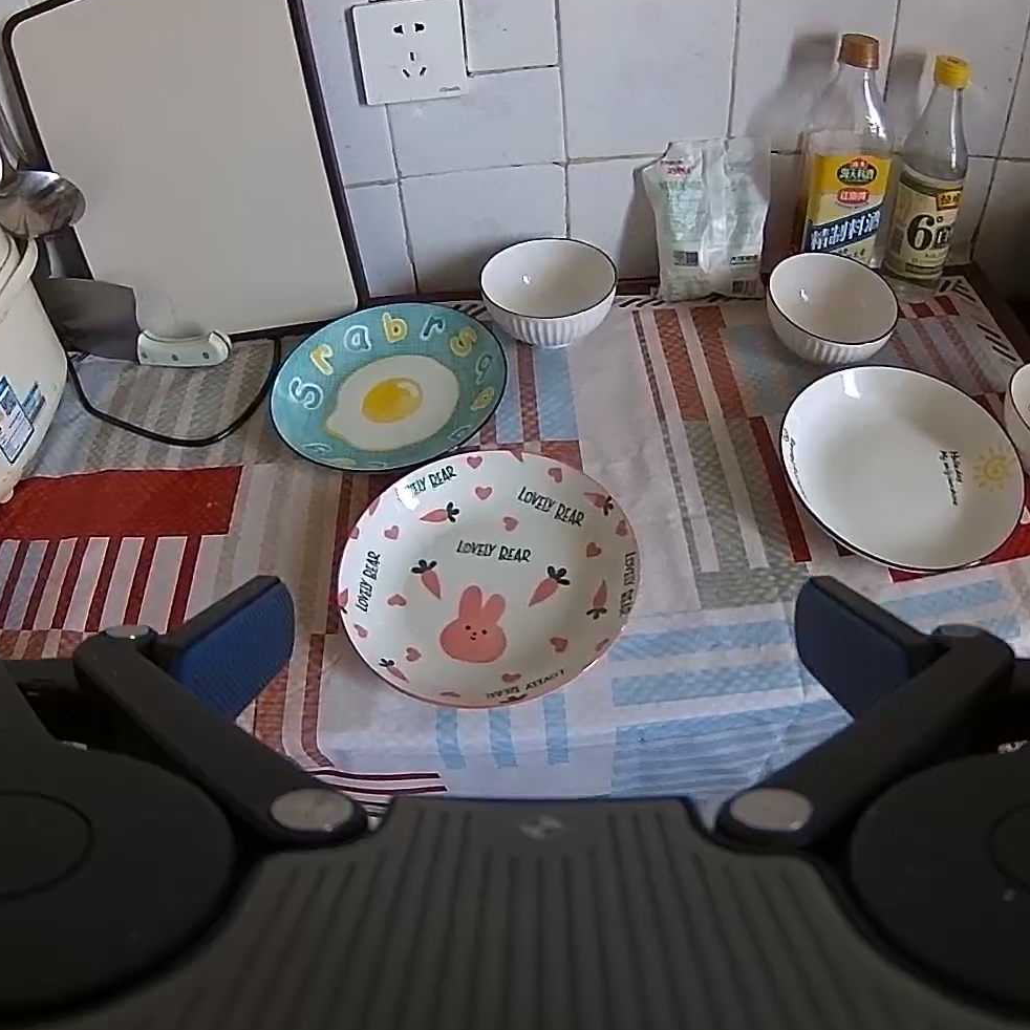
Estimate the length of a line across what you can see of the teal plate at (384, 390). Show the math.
True span ≈ 20.0 cm
Edge pixels: (270, 402), (506, 373)
Apparent span = sqrt((506 - 270)^2 + (402 - 373)^2) = 238 px
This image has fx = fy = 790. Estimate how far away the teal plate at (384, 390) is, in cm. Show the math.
Depth = focal length * true span / apparent span = 790 * 20.0 / 238 = 66.4 cm
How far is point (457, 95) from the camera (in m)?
0.628
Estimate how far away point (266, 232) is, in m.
0.661
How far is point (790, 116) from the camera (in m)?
0.655
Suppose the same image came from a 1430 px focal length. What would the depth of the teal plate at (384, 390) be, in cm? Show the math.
Depth = focal length * true span / apparent span = 1430 * 20.0 / 238 = 120.2 cm
